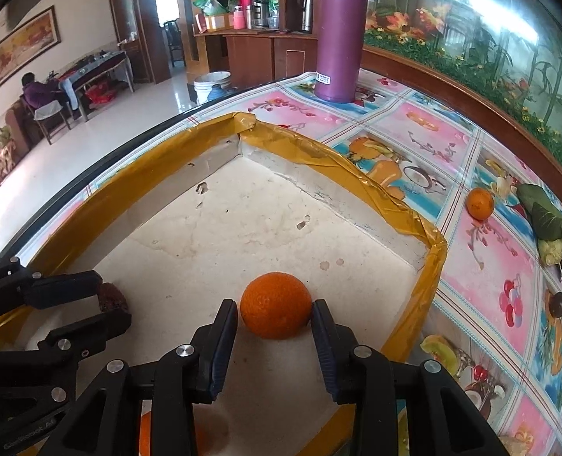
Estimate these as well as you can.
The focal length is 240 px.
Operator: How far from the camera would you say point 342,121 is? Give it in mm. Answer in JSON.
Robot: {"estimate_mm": 265}
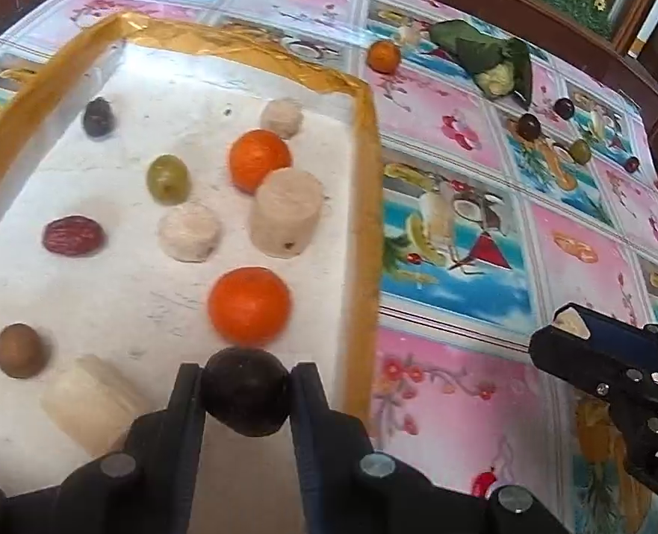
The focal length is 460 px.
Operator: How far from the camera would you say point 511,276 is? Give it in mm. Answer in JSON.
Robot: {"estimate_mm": 285}
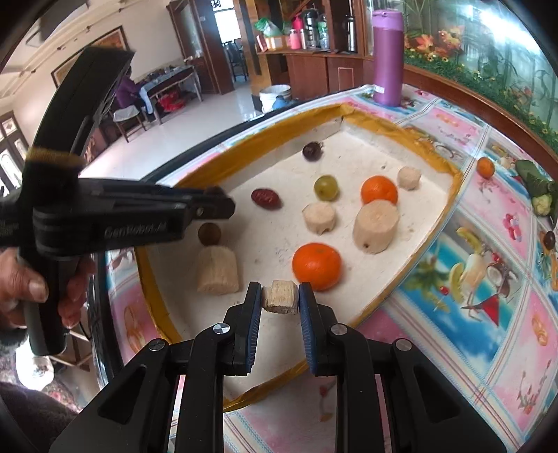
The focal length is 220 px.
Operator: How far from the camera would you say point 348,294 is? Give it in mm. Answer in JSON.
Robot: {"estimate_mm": 146}
